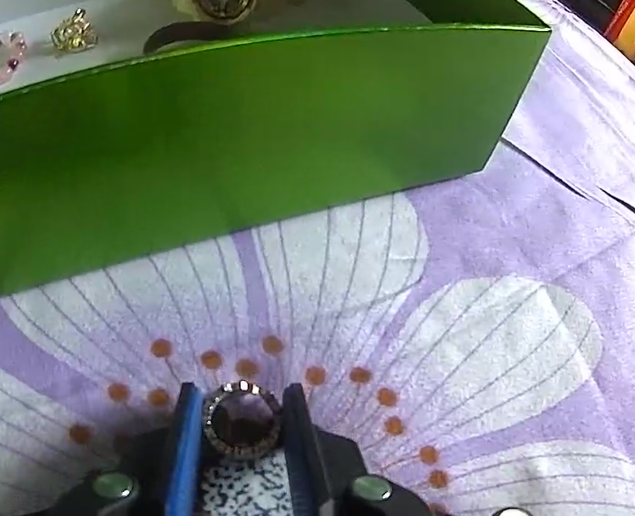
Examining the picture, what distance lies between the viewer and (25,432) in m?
0.11

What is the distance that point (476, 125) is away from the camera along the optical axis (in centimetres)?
16.6

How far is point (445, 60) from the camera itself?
0.13 m

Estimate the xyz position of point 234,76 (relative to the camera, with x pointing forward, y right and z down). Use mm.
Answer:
(105, -18, -43)

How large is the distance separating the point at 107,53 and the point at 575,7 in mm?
2112

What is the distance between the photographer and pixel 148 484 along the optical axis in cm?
7.8

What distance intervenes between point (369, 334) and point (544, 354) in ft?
0.22

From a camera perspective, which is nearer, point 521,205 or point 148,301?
point 148,301

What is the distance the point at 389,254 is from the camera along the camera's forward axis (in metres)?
0.17

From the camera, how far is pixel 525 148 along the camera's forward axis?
0.713ft

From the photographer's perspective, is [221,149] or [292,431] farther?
[221,149]

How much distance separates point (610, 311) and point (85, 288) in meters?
0.20

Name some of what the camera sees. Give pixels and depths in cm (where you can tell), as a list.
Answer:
- pink bead bracelet [5, 53]
- green box [116, 157]: 10.8 cm
- round studded ring [241, 423]
- gold trinket [74, 31]: 20.1 cm
- purple flowered cloth [511, 251]: 17.9 cm

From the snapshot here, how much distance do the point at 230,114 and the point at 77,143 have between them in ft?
0.13

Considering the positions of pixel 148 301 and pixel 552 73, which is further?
pixel 552 73

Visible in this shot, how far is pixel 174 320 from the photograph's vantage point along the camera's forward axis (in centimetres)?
13.9

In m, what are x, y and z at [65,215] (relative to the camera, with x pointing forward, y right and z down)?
(0.116, -0.068, -0.012)

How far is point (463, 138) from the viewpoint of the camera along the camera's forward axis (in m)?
0.17
